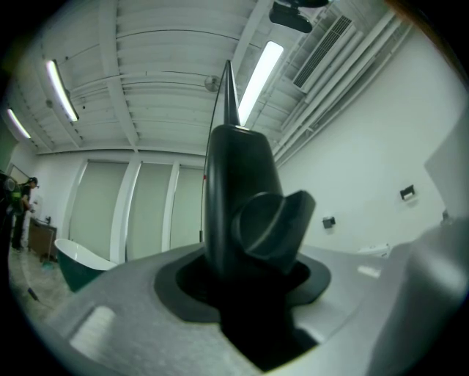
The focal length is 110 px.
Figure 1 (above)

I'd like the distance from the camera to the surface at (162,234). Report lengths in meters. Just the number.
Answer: 1.44
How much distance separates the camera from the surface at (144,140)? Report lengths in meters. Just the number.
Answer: 1.71
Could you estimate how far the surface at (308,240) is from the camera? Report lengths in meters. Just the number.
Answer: 1.50
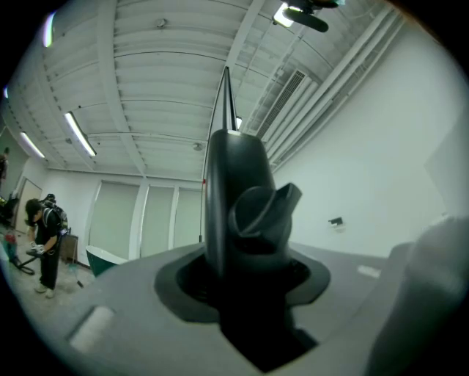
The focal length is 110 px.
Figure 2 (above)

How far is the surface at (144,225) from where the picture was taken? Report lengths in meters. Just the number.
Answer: 2.07
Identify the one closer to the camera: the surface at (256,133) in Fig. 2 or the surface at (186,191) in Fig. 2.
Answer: surface at (256,133) in Fig. 2
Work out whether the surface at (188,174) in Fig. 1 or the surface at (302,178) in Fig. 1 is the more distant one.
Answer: surface at (188,174) in Fig. 1
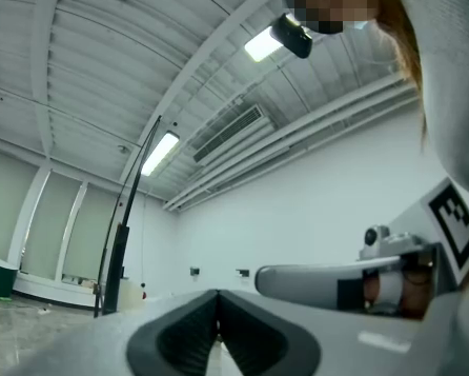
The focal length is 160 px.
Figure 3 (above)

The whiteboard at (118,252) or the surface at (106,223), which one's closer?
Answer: whiteboard at (118,252)
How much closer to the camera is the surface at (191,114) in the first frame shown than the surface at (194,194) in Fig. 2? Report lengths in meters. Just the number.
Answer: 1.42
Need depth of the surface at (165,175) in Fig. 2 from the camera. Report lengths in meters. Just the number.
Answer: 2.50
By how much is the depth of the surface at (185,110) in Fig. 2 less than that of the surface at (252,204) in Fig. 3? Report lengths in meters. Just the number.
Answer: 0.89
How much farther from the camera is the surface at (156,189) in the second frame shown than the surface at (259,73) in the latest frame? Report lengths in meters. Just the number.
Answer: 1.13
